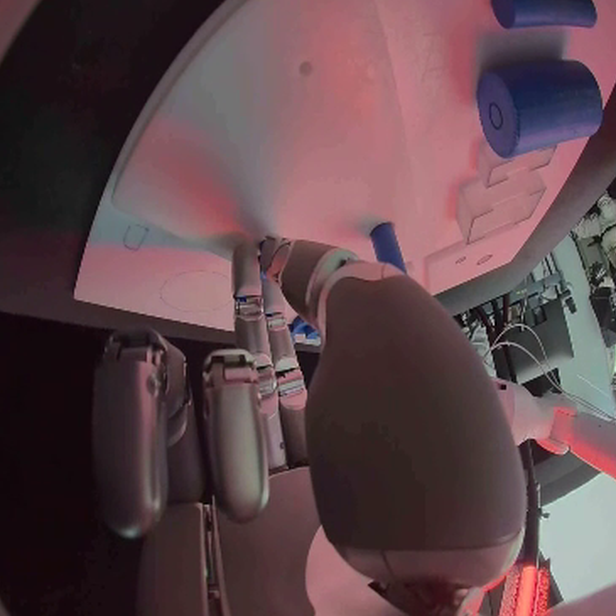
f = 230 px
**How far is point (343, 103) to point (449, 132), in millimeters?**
A string stretched from point (343, 103) to point (449, 132) would measure 59 mm.

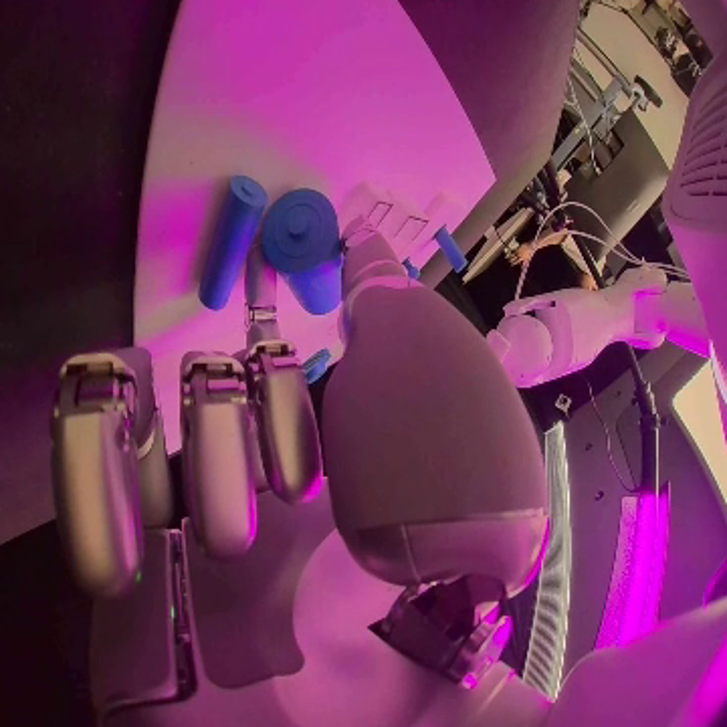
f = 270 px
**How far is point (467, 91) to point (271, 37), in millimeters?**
A string stretched from point (467, 91) to point (271, 37) would measure 140 mm.

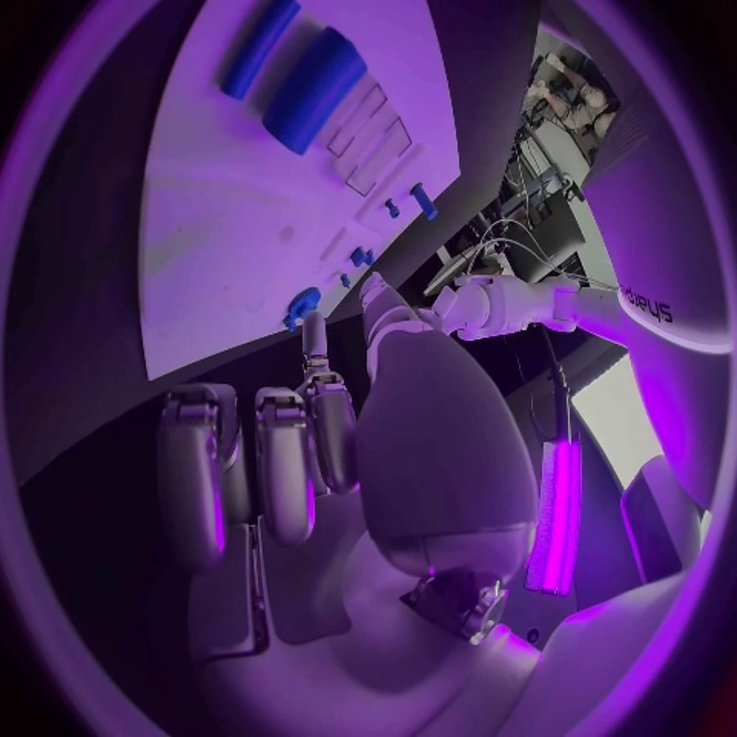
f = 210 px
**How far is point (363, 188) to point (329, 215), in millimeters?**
A string stretched from point (363, 188) to point (329, 215) would measure 49 mm.

